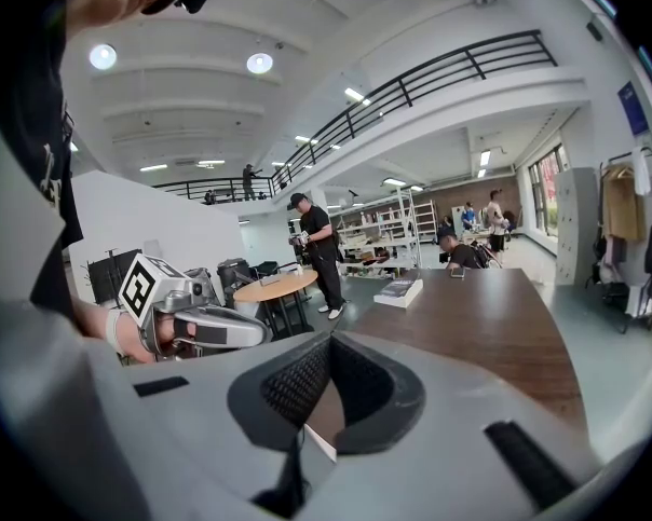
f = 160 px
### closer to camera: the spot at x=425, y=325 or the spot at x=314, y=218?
the spot at x=425, y=325

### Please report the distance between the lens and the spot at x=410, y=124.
6.0ft

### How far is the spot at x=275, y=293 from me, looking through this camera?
4.9ft

